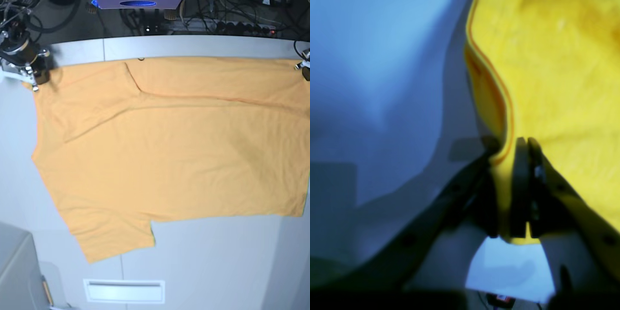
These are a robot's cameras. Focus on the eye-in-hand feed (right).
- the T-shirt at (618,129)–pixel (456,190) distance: 11.3cm.
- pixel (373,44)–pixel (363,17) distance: 1.3cm.
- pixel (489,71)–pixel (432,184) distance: 6.8cm.
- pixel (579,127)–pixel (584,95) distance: 2.0cm.
